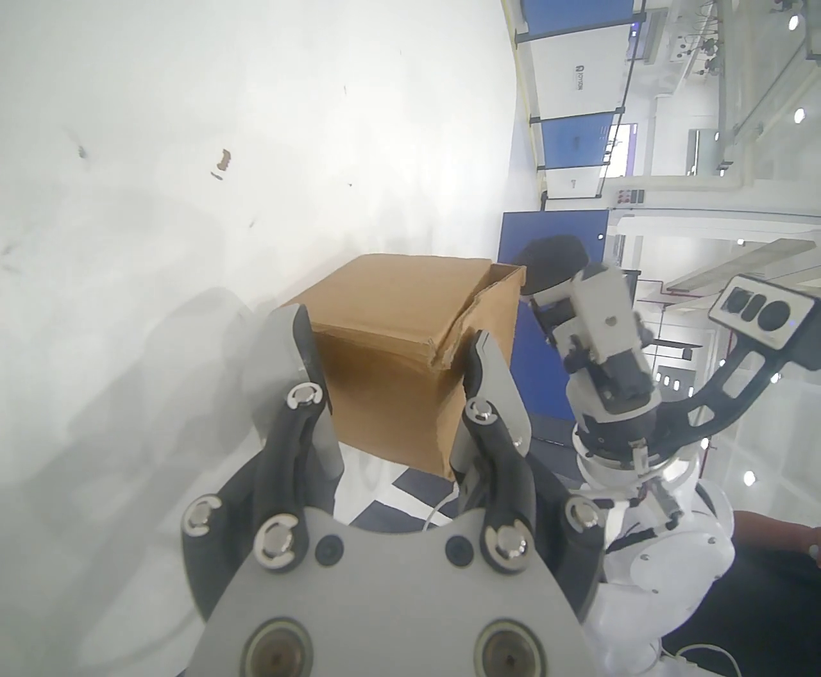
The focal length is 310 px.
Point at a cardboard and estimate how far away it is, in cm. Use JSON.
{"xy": [394, 323], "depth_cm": 11.8}
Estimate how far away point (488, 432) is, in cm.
8.6
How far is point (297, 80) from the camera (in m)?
0.133
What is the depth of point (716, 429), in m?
0.181
